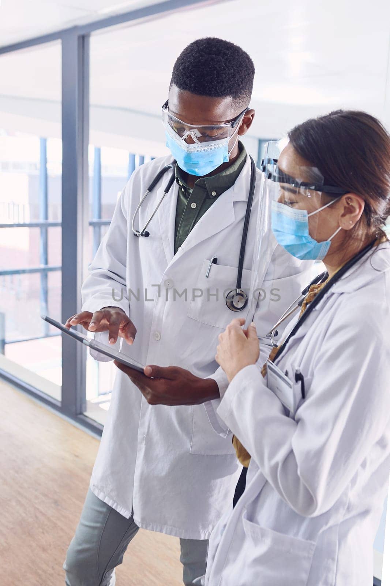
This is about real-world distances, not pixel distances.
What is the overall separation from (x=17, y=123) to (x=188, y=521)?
4362 mm

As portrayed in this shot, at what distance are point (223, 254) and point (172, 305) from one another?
19 centimetres

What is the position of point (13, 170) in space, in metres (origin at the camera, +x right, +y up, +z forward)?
(-1.81, 1.22, 5.22)

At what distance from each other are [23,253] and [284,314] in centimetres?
493

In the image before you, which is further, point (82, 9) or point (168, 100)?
point (82, 9)

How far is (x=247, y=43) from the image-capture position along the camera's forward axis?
2.55 m

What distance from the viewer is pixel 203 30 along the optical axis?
8.06 feet

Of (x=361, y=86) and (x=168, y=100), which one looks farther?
(x=361, y=86)

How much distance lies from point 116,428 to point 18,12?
2183 millimetres

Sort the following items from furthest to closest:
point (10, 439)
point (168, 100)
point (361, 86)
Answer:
point (10, 439)
point (361, 86)
point (168, 100)

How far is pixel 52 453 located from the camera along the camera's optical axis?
280cm

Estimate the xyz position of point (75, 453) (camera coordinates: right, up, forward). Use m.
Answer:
(-0.64, -0.86, 2.81)

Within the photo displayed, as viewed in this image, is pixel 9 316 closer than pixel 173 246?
No

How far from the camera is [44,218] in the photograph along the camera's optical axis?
6.06 m

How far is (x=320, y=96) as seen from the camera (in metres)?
2.51

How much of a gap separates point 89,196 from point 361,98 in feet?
5.06

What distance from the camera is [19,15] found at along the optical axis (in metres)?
2.62

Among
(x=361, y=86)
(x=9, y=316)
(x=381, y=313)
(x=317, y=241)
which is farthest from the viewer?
(x=9, y=316)

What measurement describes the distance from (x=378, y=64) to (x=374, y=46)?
4.5 inches

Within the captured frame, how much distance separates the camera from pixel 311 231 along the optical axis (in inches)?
36.8

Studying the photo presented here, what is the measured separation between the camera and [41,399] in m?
3.37

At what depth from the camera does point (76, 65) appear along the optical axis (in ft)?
9.00

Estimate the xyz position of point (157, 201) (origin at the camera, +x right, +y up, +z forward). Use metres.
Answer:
(-0.10, 0.25, 1.46)
